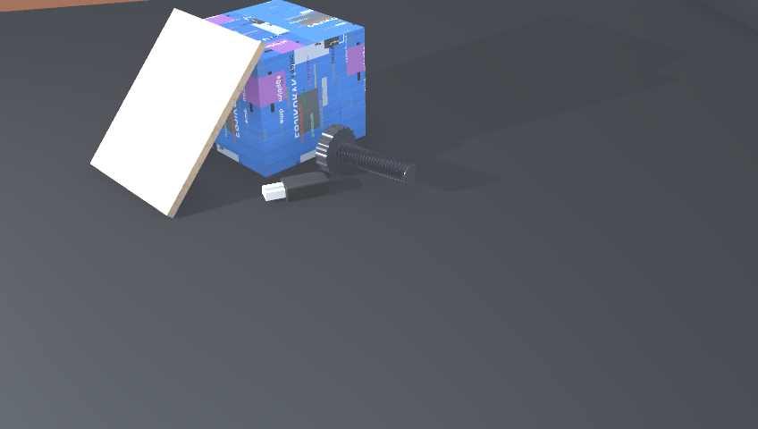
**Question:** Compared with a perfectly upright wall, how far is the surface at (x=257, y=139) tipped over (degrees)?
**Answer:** 0

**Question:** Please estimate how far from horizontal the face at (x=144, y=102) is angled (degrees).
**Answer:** 48

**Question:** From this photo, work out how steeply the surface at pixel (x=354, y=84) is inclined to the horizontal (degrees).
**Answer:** 90

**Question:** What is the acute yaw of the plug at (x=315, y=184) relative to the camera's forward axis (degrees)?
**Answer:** 69

